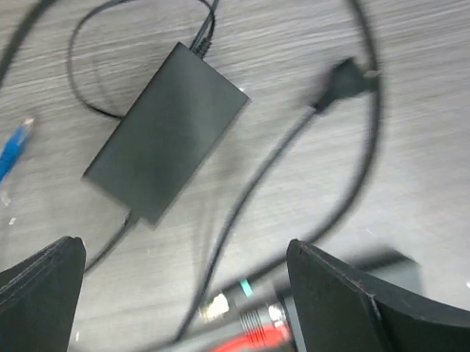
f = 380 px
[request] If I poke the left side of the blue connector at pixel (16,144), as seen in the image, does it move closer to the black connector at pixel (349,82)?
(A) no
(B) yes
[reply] (B) yes
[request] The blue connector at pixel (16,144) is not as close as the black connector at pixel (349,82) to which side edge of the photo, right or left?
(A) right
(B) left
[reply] (A) right
